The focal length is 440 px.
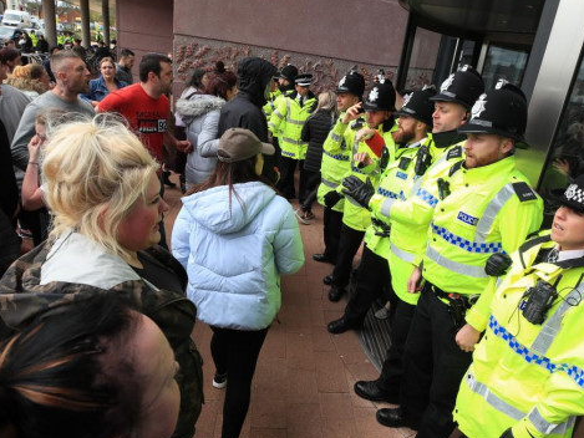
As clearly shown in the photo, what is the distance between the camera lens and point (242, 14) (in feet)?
26.1

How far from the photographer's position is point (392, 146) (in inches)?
143

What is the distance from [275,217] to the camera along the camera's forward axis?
87.4 inches

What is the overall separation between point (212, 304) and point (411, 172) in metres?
1.68

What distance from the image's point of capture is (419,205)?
2.66 m

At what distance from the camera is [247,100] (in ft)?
13.5

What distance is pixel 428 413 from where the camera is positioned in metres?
2.48

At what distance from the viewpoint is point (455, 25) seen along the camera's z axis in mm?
5671

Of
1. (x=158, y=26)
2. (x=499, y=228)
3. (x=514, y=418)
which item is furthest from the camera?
(x=158, y=26)

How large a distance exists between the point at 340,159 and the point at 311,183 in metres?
1.72

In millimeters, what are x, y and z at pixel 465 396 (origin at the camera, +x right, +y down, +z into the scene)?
(819, 839, 2026)

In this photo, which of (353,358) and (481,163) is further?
(353,358)

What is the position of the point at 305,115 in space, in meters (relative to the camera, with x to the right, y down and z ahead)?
(0.21, -1.49, 6.37)

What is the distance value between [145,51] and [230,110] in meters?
11.8

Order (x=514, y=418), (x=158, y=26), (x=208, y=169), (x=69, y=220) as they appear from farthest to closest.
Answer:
(x=158, y=26)
(x=208, y=169)
(x=514, y=418)
(x=69, y=220)

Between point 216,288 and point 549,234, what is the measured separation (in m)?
1.59

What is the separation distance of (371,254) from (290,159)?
3630 mm

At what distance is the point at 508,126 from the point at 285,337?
7.92 ft

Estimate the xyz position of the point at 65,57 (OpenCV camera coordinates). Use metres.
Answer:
(-1.79, -1.28, 3.60)

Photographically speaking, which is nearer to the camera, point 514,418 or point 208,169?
point 514,418

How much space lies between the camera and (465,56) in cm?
682

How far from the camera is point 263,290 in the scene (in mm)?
2250

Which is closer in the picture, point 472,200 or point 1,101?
point 472,200
